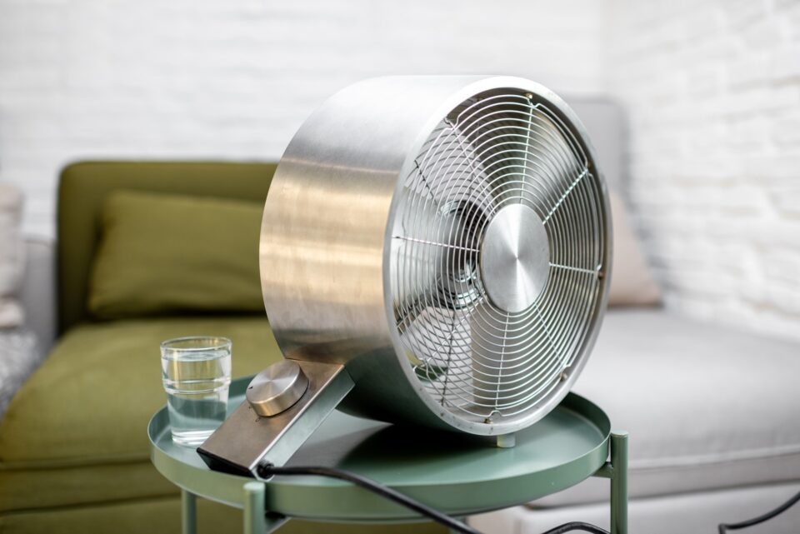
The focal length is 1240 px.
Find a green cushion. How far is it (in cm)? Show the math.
Pixel: (132, 177)
Edge pixels: (58, 248), (273, 163)
Size in pixels = √((273 - 58)² + (248 - 163)²) = 231 px
Actual size ≈ 43.7 cm
Depth = focal length · actual size / size in pixels = 1240 · 43.7 / 231 = 234.6 cm
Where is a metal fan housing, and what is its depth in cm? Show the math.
Pixel: (440, 248)
Edge pixels: (362, 83), (525, 426)
Size in pixels = √((525 - 362)² + (426 - 83)²) = 380 px
Actual size ≈ 37.9 cm
Depth = focal length · actual size / size in pixels = 1240 · 37.9 / 380 = 123.7 cm
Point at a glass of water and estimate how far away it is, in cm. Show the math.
Pixel: (196, 386)
Edge pixels: (192, 446), (198, 336)
Size in pixels = √((198 - 192)² + (446 - 336)²) = 110 px
Actual size ≈ 11.5 cm
Depth = focal length · actual size / size in pixels = 1240 · 11.5 / 110 = 129.6 cm
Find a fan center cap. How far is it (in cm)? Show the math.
Pixel: (515, 258)
Edge pixels: (512, 312), (517, 204)
Size in pixels = √((517 - 512)² + (312 - 204)²) = 108 px
Actual size ≈ 10.9 cm
Depth = focal length · actual size / size in pixels = 1240 · 10.9 / 108 = 125.1 cm
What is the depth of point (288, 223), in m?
1.22
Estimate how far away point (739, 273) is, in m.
2.19
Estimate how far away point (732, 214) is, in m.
2.19
